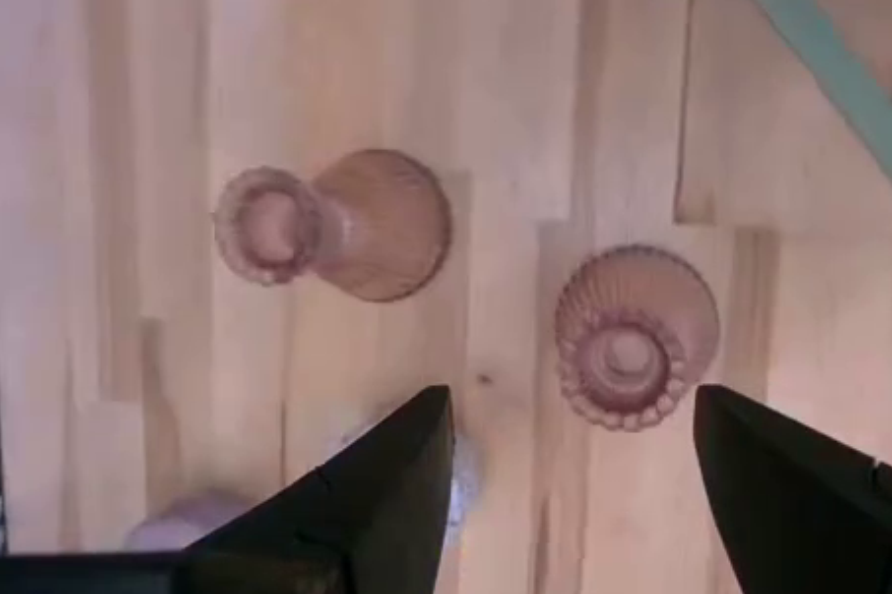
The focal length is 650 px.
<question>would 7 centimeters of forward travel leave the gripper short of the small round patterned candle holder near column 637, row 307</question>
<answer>yes</answer>
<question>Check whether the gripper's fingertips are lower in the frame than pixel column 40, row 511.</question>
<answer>no</answer>
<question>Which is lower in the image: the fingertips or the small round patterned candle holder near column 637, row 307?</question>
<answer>the fingertips</answer>
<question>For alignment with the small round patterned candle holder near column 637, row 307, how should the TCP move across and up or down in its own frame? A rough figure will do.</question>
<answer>4 centimeters to the right, 4 centimeters down</answer>
